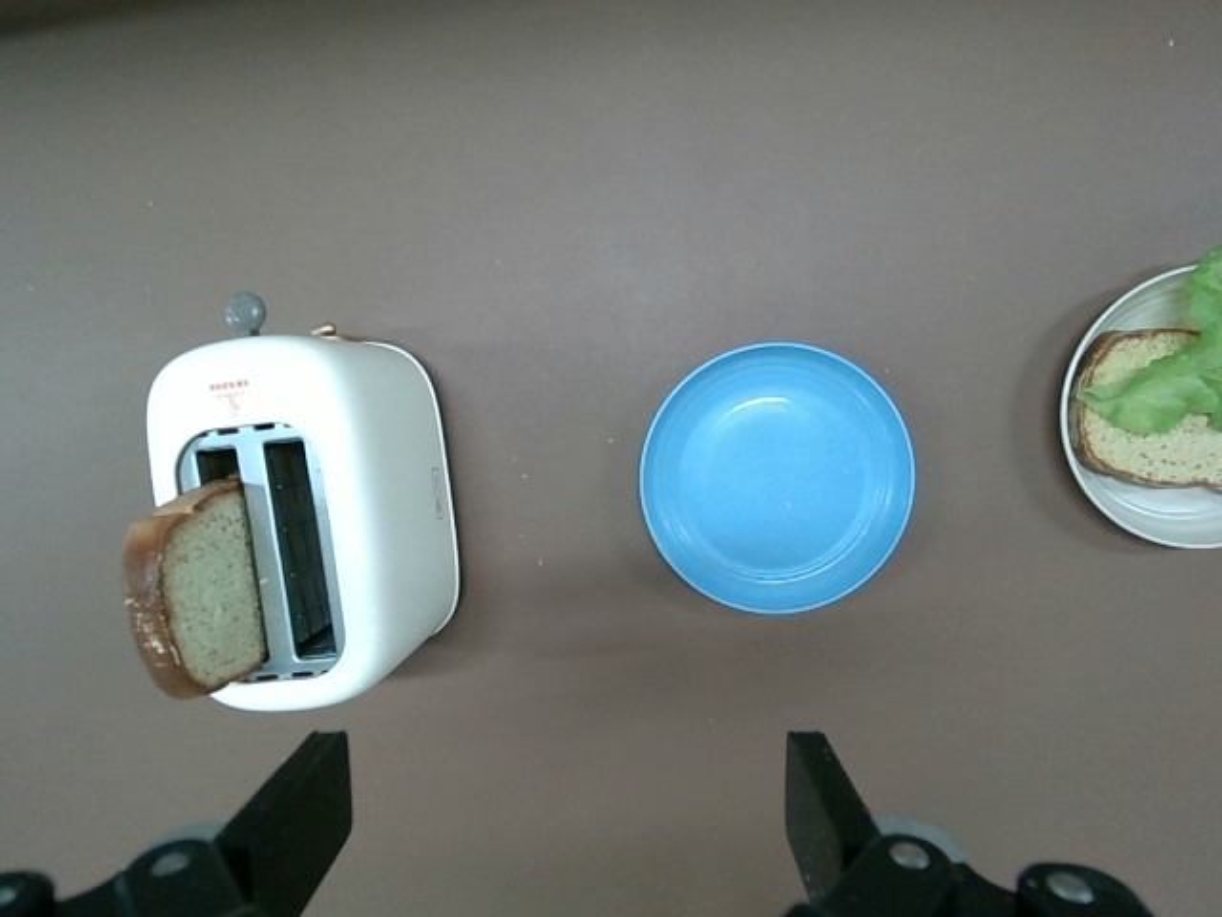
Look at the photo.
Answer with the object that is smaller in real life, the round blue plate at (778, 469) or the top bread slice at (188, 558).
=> top bread slice
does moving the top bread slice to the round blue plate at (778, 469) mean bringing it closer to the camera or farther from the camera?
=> farther
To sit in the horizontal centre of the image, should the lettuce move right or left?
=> left
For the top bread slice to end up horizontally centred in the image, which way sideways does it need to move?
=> right
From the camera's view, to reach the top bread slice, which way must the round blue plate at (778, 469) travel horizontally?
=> left
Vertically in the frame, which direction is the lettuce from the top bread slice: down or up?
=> up
